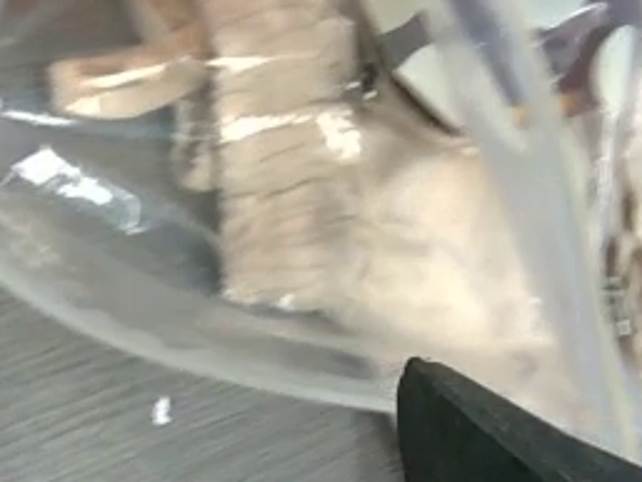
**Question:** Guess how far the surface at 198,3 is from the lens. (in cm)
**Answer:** ~31 centimetres.

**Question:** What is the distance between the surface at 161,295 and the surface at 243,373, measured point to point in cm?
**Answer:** ~4 centimetres.

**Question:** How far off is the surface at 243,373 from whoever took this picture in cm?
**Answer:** ~34 centimetres.

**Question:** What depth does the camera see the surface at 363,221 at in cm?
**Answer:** ~33 centimetres.

